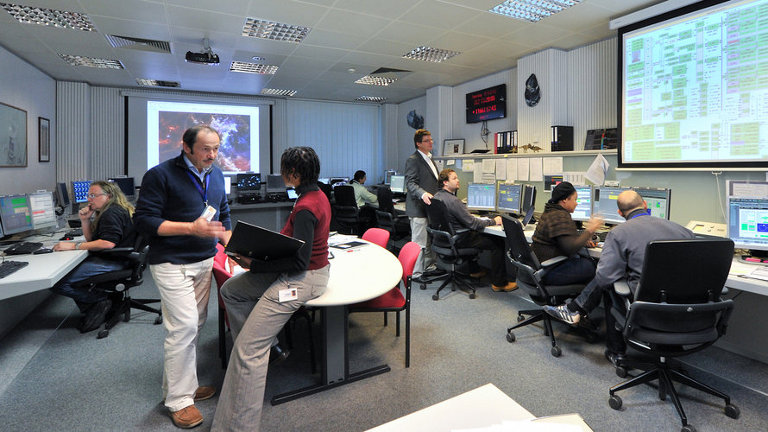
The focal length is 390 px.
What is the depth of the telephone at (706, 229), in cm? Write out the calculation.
Edge pixels: (685, 226), (727, 231)
Physical span across the view ≈ 31.5 cm
Span in the image = sqrt((727 - 685)^2 + (231 - 226)^2) = 42 px
Distance from the camera = focal length * physical span / span in the image = 390 * 31.5 / 42 = 292.5 cm
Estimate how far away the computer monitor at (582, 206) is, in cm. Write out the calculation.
Edge pixels: (584, 185), (581, 222)
Physical span across the view ≈ 33.7 cm
Span in the image = sqrt((584 - 581)^2 + (222 - 185)^2) = 37 px
Distance from the camera = focal length * physical span / span in the image = 390 * 33.7 / 37 = 355.2 cm
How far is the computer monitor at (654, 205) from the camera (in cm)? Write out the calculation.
Edge pixels: (632, 189), (671, 189)
Physical span across the view ≈ 29.6 cm
Span in the image = 671 - 632 = 39 px
Distance from the camera = focal length * physical span / span in the image = 390 * 29.6 / 39 = 296.0 cm
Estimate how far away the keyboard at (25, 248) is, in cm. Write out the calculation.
Edge pixels: (4, 250), (41, 247)
Physical span across the view ≈ 27.5 cm
Span in the image = sqrt((41 - 4)^2 + (250 - 247)^2) = 37 px
Distance from the camera = focal length * physical span / span in the image = 390 * 27.5 / 37 = 289.9 cm
